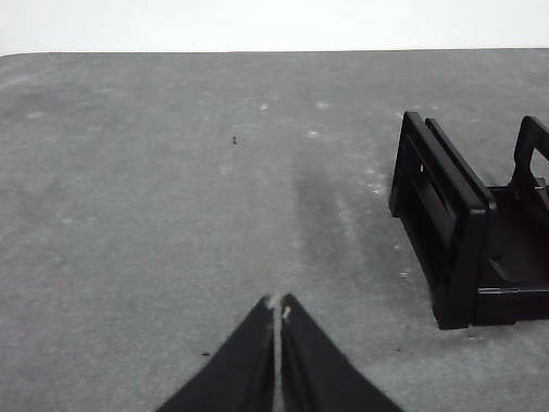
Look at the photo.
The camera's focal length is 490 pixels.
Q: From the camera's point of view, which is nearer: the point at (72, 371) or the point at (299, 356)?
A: The closer one is the point at (299, 356).
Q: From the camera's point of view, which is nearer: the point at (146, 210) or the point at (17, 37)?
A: The closer one is the point at (146, 210).
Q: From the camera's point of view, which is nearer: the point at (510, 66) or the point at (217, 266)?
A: The closer one is the point at (217, 266).
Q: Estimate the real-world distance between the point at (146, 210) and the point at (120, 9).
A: Best guess: 16.3 in.
